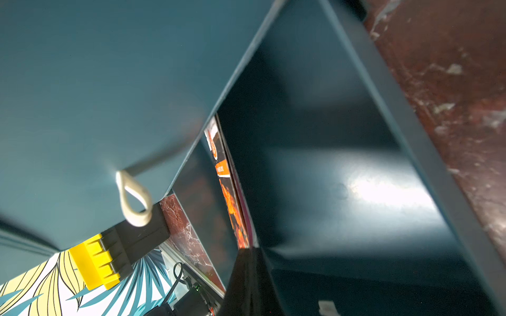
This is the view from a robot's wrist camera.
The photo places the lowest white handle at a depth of 75 mm.
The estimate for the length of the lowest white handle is 21 mm.
